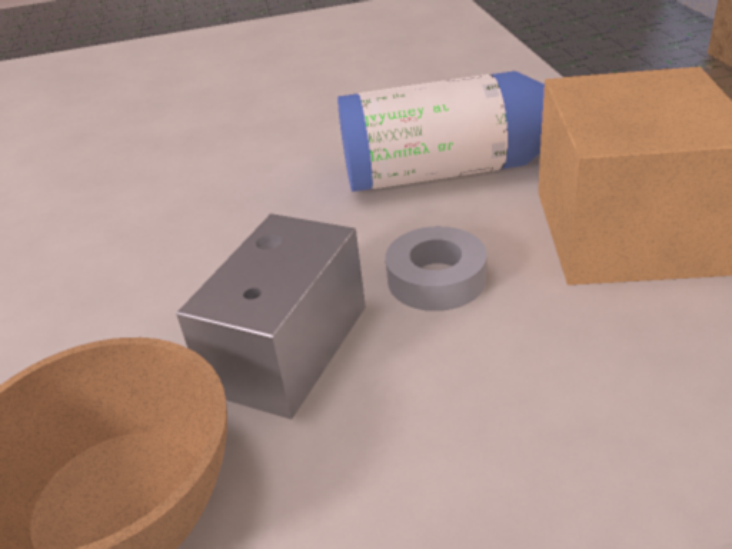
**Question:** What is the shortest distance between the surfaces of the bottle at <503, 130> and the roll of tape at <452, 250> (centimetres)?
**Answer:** 6.5 cm

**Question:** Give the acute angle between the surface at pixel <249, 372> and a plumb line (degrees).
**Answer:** 0 deg

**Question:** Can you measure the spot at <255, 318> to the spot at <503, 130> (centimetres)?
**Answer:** 24.8 cm

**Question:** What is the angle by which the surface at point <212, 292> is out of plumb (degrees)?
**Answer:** 90 deg

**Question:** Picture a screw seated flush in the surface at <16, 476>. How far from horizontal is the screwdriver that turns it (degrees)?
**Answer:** 26 deg

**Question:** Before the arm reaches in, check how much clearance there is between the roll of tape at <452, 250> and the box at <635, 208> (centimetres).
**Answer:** 4.7 cm

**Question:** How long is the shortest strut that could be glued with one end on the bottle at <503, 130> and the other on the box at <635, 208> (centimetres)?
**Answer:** 1.7 cm

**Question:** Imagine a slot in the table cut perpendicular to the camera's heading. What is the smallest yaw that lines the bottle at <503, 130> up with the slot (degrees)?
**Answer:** 8 deg

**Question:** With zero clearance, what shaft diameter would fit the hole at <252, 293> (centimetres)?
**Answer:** 0.9 cm

